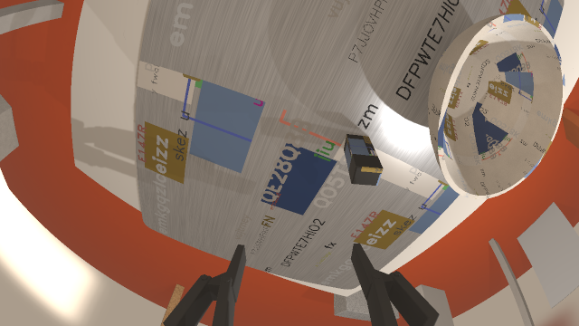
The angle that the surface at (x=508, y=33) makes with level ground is 65°.
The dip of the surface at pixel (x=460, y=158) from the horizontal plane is 62°.
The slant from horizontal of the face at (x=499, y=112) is 53°.
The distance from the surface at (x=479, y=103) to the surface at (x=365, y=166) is 137 millimeters.
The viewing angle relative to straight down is 34°.
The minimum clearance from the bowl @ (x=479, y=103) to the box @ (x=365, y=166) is 38 millimeters.
